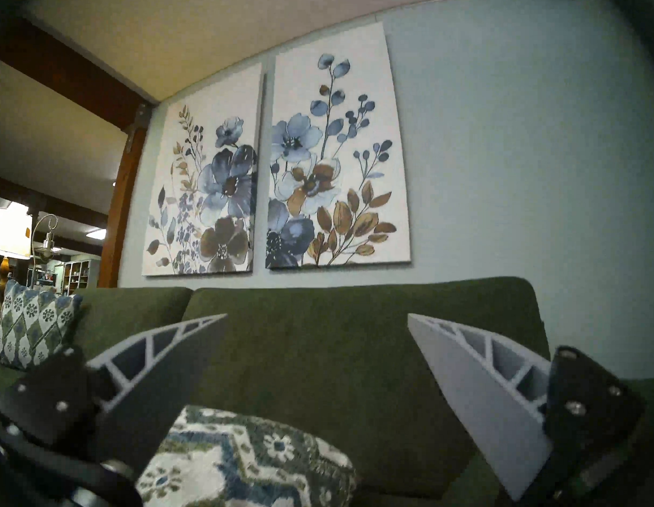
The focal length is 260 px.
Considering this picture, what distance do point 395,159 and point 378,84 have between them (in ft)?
1.268

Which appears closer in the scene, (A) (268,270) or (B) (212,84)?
(A) (268,270)

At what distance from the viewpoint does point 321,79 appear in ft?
3.941

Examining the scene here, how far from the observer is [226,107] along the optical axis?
1417 mm

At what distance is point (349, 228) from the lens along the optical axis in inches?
40.70

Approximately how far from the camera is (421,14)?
3.663ft

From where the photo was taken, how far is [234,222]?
1249 mm

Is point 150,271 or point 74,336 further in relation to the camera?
point 150,271

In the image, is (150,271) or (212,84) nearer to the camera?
(150,271)

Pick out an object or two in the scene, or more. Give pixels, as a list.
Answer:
- cushion (247,462)

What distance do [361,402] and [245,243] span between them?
0.904 meters

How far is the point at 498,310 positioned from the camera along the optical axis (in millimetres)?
529

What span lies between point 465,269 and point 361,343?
53.6cm

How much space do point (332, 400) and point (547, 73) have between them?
1447 millimetres

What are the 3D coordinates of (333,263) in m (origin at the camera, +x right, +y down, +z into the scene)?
(0.025, 0.041, 1.035)

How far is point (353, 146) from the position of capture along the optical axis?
108.3 centimetres

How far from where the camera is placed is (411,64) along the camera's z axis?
108.9cm

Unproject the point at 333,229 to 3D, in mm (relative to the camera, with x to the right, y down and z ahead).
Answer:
(28, -98, 1056)
